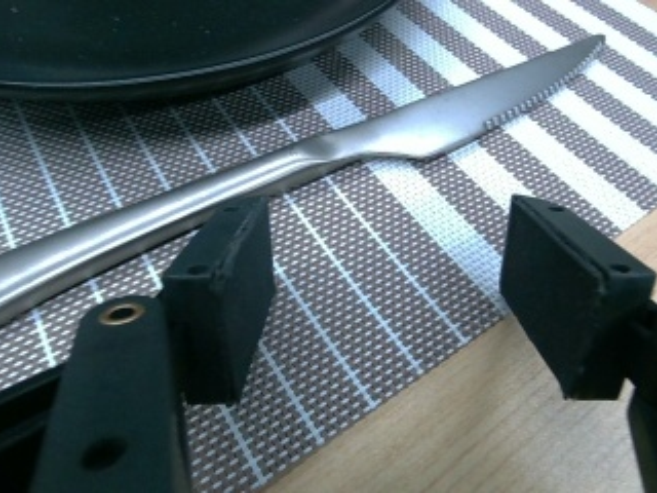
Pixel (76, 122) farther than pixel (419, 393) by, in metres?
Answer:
0.044 metres
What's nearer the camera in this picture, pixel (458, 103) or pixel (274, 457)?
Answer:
Pixel (274, 457)
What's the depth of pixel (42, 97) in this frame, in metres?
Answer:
0.112 metres
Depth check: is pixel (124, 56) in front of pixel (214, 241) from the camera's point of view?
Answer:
No
